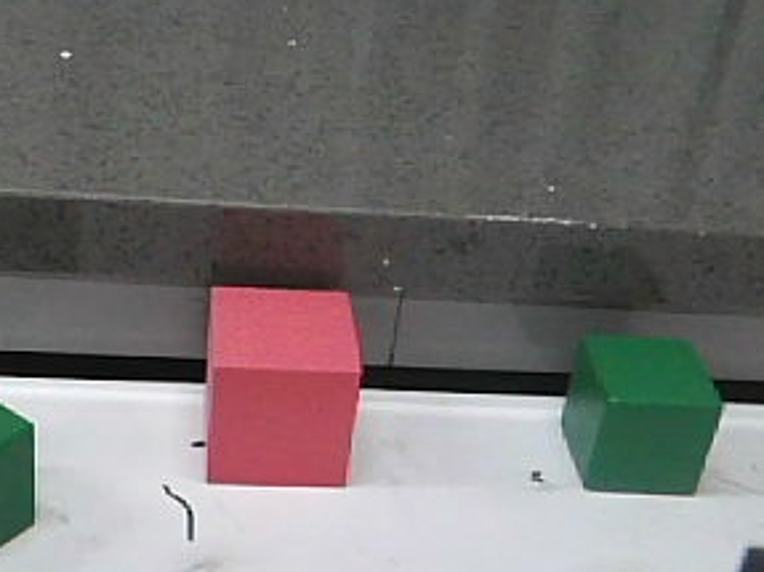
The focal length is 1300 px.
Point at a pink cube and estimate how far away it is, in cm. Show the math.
Pixel: (280, 344)
Edges: (284, 291), (284, 485)
Apparent span = 485 − 291 = 194 px
Physical span ≈ 8.1 cm
Depth = focal length × physical span / apparent span = 1300 × 8.1 / 194 = 54.3 cm
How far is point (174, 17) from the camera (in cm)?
72.7
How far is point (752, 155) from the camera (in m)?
0.633
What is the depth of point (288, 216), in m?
0.552
